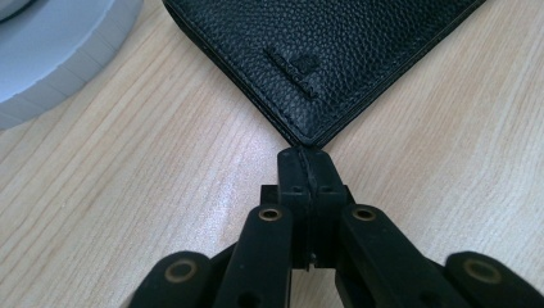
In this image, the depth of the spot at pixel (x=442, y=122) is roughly 0.12 m.
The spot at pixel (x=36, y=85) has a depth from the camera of 0.11 m.
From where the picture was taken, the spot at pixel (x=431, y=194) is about 0.11 m away.
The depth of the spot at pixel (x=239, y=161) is 0.12 m.
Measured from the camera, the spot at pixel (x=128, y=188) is 0.11 m away.
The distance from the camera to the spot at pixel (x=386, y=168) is 0.11 m.
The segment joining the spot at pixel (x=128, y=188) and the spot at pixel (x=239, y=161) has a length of 0.05 m.
